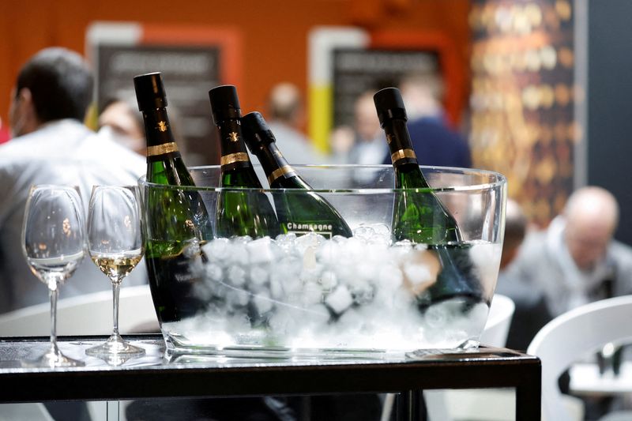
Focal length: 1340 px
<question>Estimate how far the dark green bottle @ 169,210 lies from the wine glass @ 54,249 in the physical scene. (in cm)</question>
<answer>Looks like 16 centimetres.</answer>
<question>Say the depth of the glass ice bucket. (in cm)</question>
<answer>Around 157 centimetres.</answer>
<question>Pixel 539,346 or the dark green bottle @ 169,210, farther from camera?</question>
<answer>My answer is pixel 539,346.</answer>
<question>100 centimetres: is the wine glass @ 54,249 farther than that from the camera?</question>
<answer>Yes</answer>
